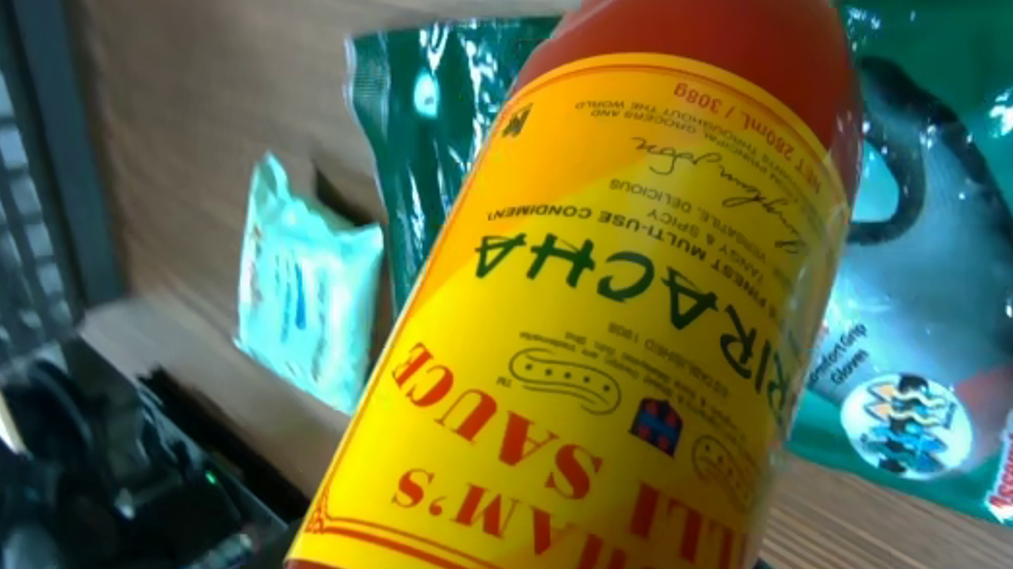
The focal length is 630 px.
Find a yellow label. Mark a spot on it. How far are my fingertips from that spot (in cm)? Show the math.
Where the fingertips would meet: at (511, 554), depth ≈ 9.5 cm
Yellow label: at (616, 306), depth ≈ 6.7 cm
Forward = object depth − fingertip depth = 6.7 − 9.5 = -2.8 cm
Right of the fingertips ≈ 1.1 cm
Down from the fingertips ≈ -3.7 cm
Straight-line distance = √(forward² + right² + down²) = √((-2.8)² + 1.1² + (-3.7)²) = 4.8 cm
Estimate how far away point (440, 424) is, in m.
0.065
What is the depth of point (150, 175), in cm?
41.8
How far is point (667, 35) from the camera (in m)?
0.085
